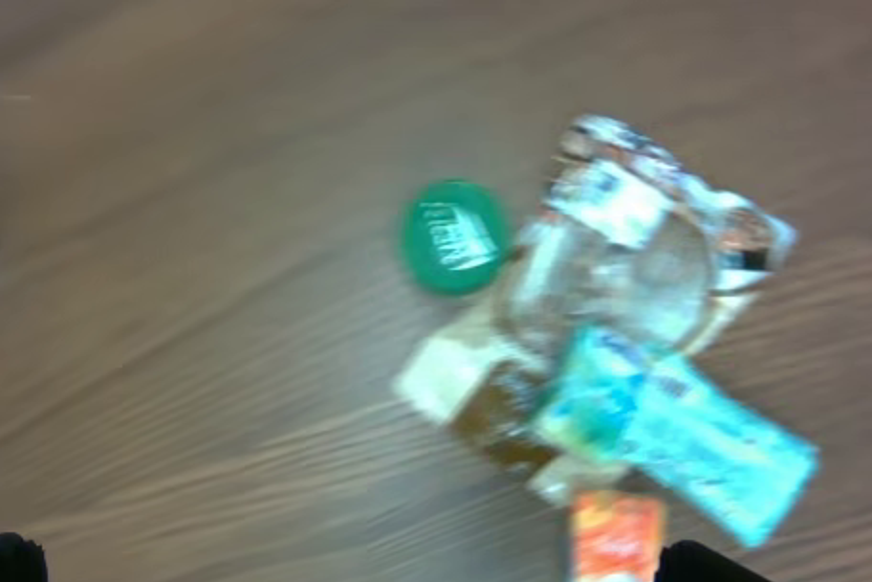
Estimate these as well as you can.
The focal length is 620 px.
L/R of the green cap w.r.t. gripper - Right.
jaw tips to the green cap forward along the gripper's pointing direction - 0.274 meters.
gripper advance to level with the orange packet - 0.235 meters.
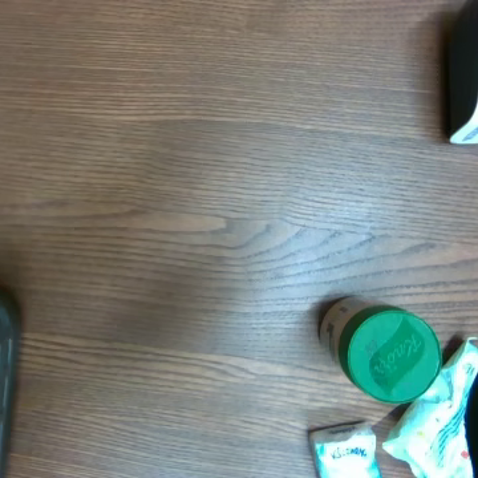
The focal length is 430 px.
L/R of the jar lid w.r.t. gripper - Right.
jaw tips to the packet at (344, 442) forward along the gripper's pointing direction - 0.173 meters.
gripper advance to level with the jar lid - 0.160 meters.
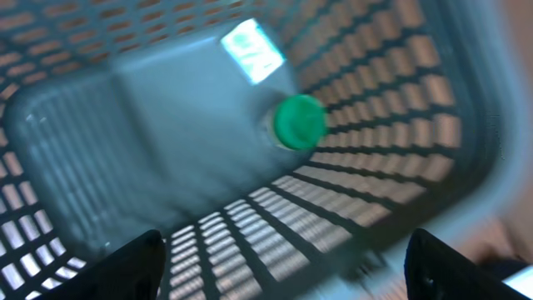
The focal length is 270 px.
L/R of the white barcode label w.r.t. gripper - Left.
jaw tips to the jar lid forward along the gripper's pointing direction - 0.231 meters.
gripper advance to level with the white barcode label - 0.348 meters.
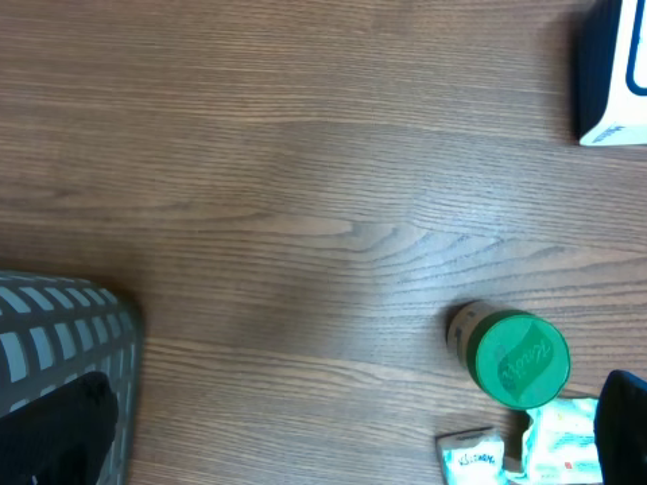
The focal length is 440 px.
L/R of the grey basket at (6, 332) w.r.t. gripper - Left.
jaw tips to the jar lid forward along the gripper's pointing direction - 0.162 meters.
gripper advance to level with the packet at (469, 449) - 0.173 meters.
